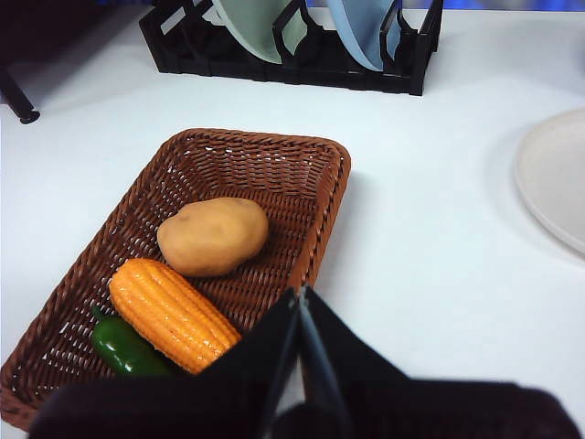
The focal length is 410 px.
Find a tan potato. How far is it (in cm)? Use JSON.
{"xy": [214, 235], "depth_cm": 32.8}
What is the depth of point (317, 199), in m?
0.396
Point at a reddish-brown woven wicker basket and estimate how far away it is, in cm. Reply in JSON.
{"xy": [295, 176], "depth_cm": 41.2}
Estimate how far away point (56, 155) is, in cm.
54.7
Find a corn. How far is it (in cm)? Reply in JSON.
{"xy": [167, 311], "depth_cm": 30.1}
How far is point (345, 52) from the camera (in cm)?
58.2
